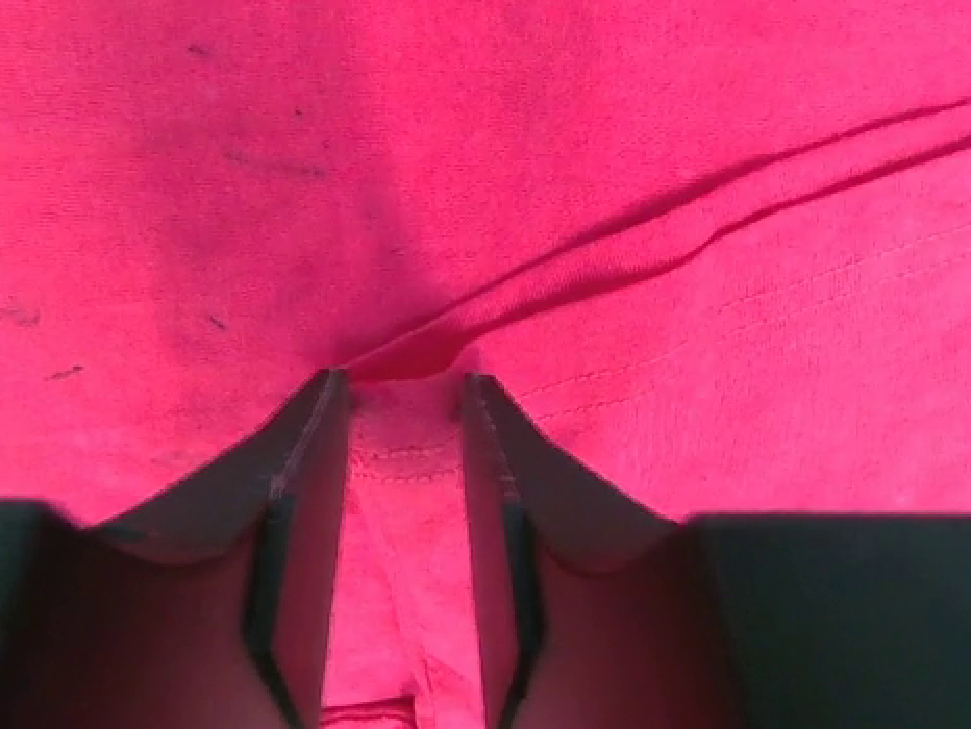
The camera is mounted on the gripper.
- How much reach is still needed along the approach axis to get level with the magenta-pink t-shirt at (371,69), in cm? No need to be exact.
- Roughly 3 centimeters
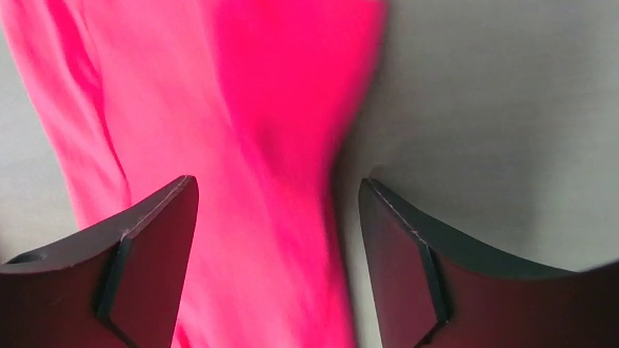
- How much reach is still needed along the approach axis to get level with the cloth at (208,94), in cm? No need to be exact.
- Roughly 6 centimeters
